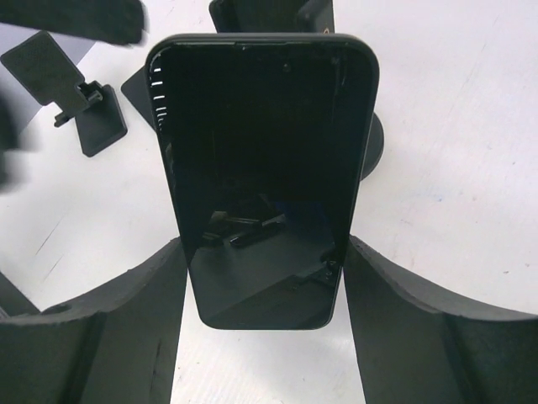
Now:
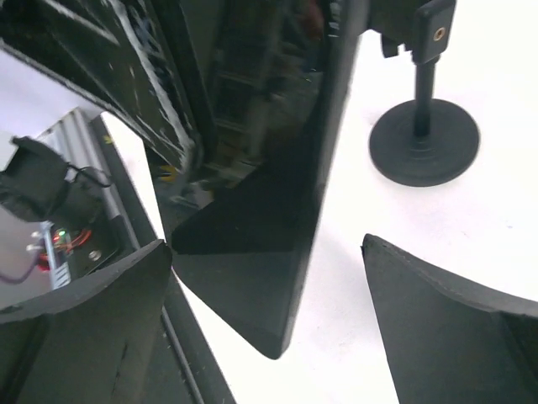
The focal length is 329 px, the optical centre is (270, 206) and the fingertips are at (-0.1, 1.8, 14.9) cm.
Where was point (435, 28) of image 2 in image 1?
[321, 29]
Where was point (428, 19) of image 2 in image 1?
[312, 22]
